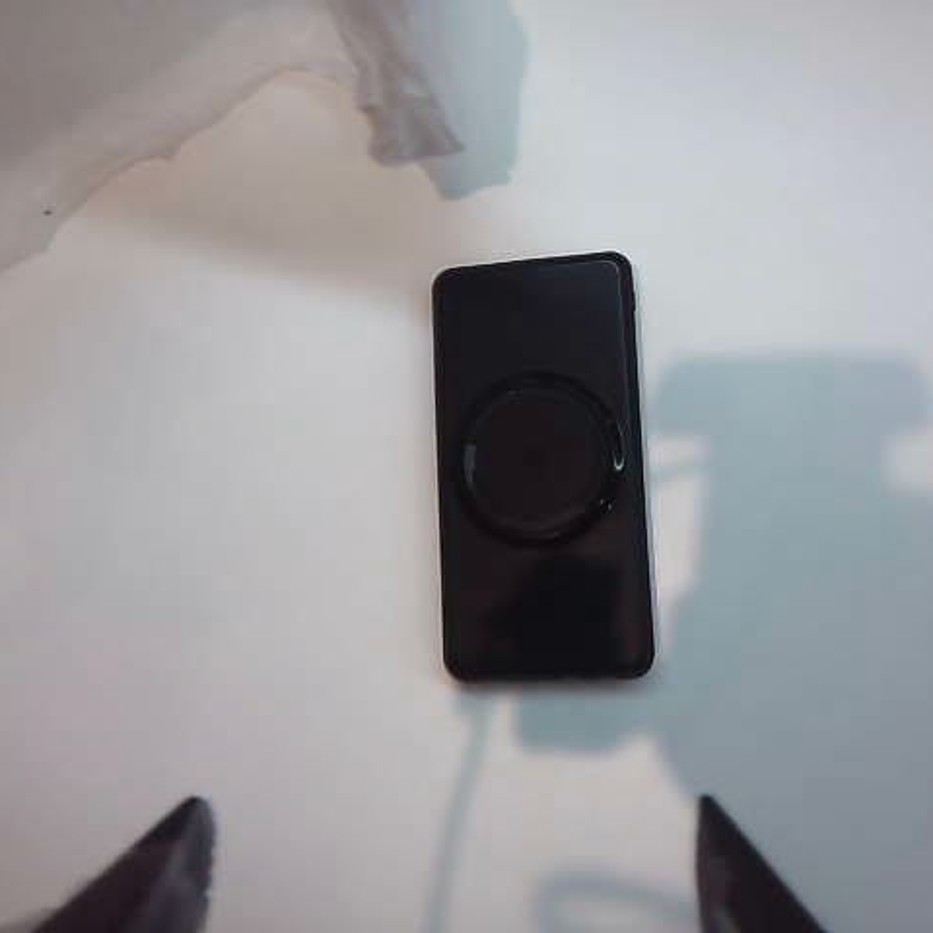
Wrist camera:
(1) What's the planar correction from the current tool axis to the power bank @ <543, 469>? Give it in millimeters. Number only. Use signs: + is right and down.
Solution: [8, 71]
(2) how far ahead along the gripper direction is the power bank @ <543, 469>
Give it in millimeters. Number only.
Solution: 184
